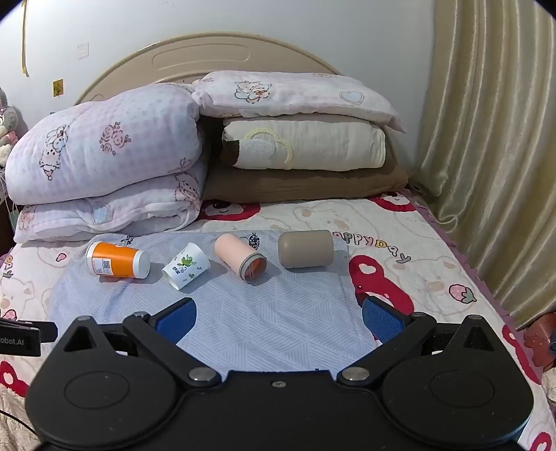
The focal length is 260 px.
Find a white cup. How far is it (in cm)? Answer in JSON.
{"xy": [191, 262], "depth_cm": 48.0}
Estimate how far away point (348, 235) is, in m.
0.686
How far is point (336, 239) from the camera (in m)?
0.666
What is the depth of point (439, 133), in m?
0.979
